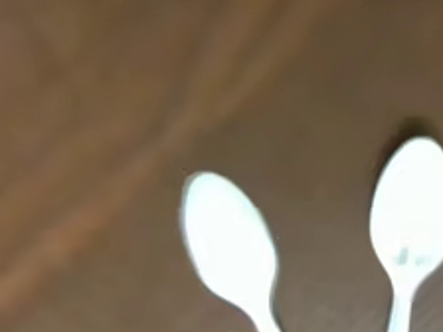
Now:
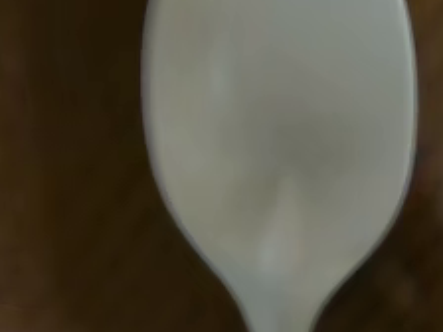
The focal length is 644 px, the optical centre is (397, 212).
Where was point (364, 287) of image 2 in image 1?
[434, 281]
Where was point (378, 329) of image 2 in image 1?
[438, 297]
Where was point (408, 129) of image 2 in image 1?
out of view
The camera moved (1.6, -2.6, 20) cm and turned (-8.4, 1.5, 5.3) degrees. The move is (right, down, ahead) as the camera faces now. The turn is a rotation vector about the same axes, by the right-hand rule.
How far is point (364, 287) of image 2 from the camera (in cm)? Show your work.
In image 1: (434, 281)
Lens distortion: small
Corrected for the turn = (434, 281) rotated by (8.4, -1.5, -5.3) degrees = (419, 184)
Shift in y = 184 − 287 = -103 px
Pixels from centre = 184 − 212 = -28 px
Depth = (focal length × move down − pixels from centre × move ahead) ÷ shift = (644 × (-2.6) − (-28) × 20) ÷ (-103) = (-1674.4 − (-560)) ÷ (-103) = -1114.4 ÷ (-103) = 10.8 cm
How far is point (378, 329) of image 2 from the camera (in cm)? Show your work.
In image 1: (438, 297)
Lens distortion: small
Corrected for the turn = (438, 297) rotated by (8.4, -1.5, -5.3) degrees = (424, 199)
Shift in y = 199 − 329 = -130 px
Pixels from centre = 199 − 212 = -13 px
Depth = (focal length × move down − pixels from centre × move ahead) ÷ shift = (644 × (-2.6) − (-13) × 20) ÷ (-130) = (-1674.4 − (-260)) ÷ (-130) = -1414.4 ÷ (-130) = 10.9 cm
